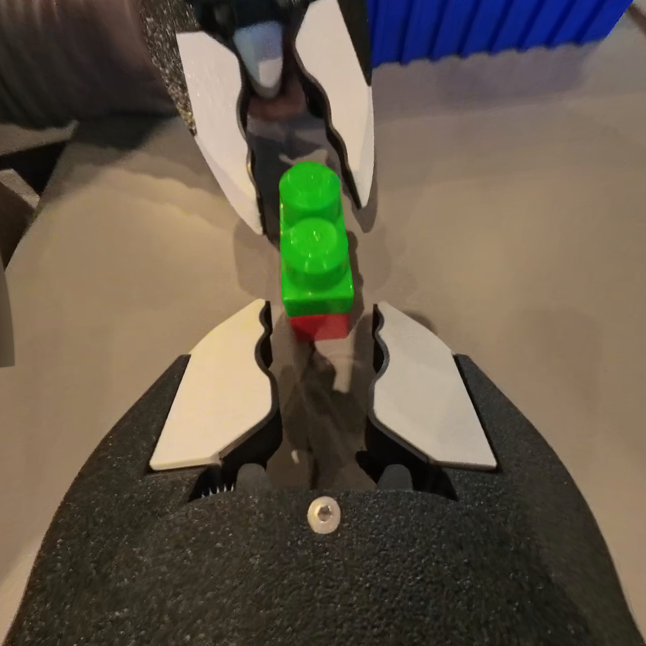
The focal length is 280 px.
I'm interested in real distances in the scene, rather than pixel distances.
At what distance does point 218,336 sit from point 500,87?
355 mm

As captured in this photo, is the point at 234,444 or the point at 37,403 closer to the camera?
the point at 234,444

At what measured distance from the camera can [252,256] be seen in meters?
0.197

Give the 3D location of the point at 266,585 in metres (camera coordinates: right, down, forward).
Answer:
(-0.008, 0.038, 0.041)

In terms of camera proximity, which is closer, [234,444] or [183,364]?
[234,444]

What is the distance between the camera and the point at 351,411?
154mm

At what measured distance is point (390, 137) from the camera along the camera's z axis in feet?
0.795

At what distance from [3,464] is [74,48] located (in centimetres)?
28.9

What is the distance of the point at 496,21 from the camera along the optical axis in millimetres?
266

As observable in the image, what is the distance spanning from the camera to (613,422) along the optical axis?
14.9 cm

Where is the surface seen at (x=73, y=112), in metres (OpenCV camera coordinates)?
(-0.224, -0.190, 0.250)

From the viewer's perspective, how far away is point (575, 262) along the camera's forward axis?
0.190 m

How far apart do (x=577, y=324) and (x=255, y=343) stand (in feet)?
0.648

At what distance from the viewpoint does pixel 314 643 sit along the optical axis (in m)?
0.036

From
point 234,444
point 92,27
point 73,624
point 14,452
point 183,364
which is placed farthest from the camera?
point 92,27

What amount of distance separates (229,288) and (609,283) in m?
0.252

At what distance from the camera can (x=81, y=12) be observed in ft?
0.642

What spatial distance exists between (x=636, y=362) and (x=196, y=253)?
0.286 metres

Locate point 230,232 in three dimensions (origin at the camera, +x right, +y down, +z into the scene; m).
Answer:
(-0.069, -0.067, 0.205)

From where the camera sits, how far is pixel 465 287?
0.184 metres

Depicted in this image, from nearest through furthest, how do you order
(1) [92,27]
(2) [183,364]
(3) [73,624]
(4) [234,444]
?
(3) [73,624], (4) [234,444], (2) [183,364], (1) [92,27]

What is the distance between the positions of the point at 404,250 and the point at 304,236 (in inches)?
4.44
